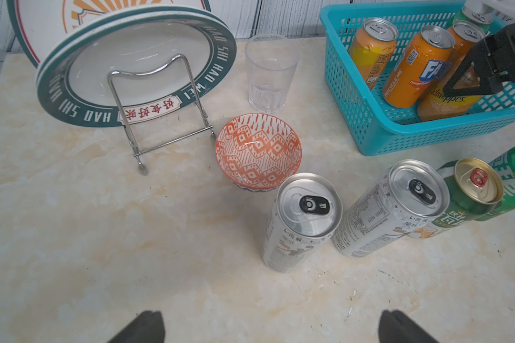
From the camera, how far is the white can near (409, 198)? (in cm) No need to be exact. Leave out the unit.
20
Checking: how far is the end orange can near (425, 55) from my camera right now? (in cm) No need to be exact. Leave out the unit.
35
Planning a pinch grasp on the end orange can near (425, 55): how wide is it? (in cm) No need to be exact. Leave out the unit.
6
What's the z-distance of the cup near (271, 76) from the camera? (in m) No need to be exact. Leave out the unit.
0.34
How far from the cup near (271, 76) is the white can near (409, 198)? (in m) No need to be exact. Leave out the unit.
0.24
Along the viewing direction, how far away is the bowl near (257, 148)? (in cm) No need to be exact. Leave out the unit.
36
